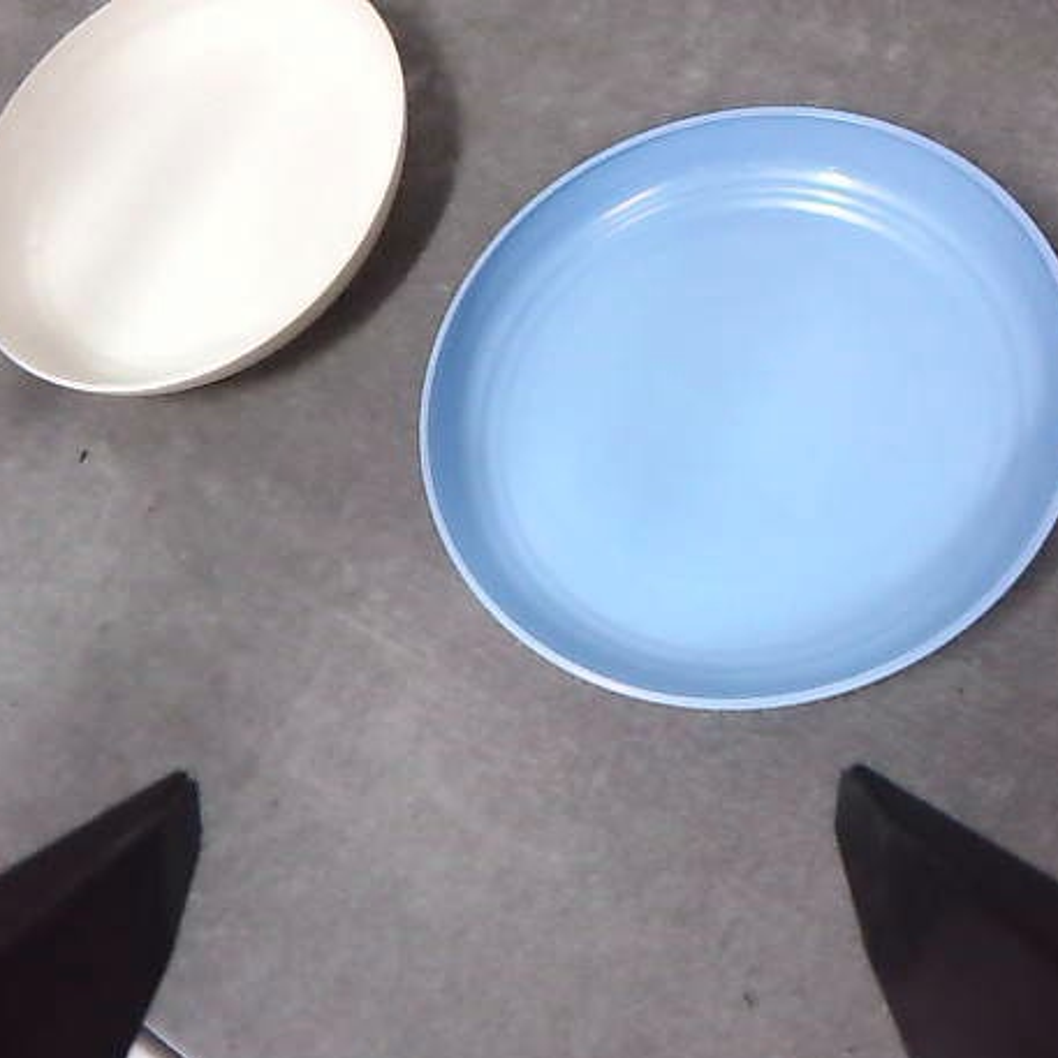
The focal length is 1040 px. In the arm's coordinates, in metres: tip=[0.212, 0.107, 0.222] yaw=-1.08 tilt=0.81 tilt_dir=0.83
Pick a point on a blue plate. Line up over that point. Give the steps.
Blue plate: at (755, 394)
Going straight down, the gripper lands at: (746, 906)
Offset right in the image ≈ 0.017 m
Offset up in the image ≈ 0.157 m
Image right, in the arm's axes = (cos(yaw), sin(yaw)) = (cos(-1.08), sin(-1.08)) = (0.471, -0.882)
Image up, in the arm's axes = (-sin(yaw), cos(yaw)) = (0.882, 0.471)
Move = offset right · image right + offset up · image up = 0.017 · (0.471, -0.882) + 0.157 · (0.882, 0.471) = (0.146, 0.059) m
Target = tip + move = (0.212, 0.107) + (0.146, 0.059) = (0.358, 0.166) m
Distance to move = √(0.146² + 0.059²) = 0.157 m
Lined up to begin with (within 0.02 m)? 0.157 ≥ 0.02, so no
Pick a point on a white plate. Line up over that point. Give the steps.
White plate: at (184, 186)
Going straight down, the gripper lands at: (746, 906)
Offset right in the image ≈ -0.205 m
Offset up in the image ≈ 0.284 m
Image right, in the arm's axes = (cos(yaw), sin(yaw)) = (cos(-1.08), sin(-1.08)) = (0.471, -0.882)
Image up, in the arm's axes = (-sin(yaw), cos(yaw)) = (0.882, 0.471)
Move = offset right · image right + offset up · image up = -0.205 · (0.471, -0.882) + 0.284 · (0.882, 0.471) = (0.154, 0.315) m
Target = tip + move = (0.212, 0.107) + (0.154, 0.315) = (0.366, 0.422) m
Distance to move = √(0.154² + 0.315²) = 0.351 m
Lined up to begin with (within 0.02 m)? 0.351 ≥ 0.02, so no
